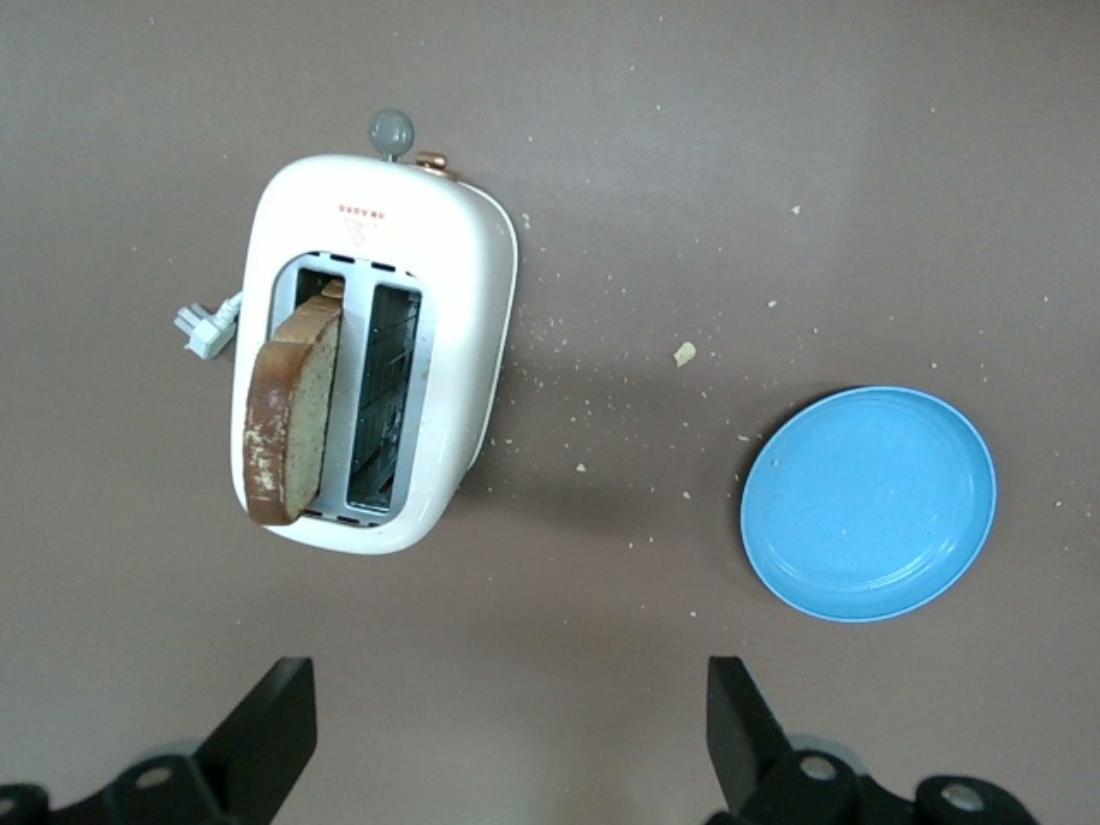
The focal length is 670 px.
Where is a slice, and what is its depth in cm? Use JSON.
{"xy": [296, 361], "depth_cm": 30.2}
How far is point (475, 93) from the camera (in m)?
0.472
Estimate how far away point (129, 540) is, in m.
0.570
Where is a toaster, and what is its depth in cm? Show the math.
Pixel: (415, 244)
Edges: (337, 550), (404, 115)
Span in the image = √((404 − 337)² + (550 − 115)²) = 440 px
Physical span ≈ 24.3 cm
Depth = focal length × physical span ÷ span in the image = 670 × 24.3 ÷ 440 = 37.0 cm
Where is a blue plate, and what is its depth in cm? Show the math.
Pixel: (868, 502)
Edges: (751, 562), (985, 446)
Span in the image = √((985 − 751)² + (562 − 446)²) = 261 px
Physical span ≈ 19.8 cm
Depth = focal length × physical span ÷ span in the image = 670 × 19.8 ÷ 261 = 50.8 cm
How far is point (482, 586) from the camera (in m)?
0.571
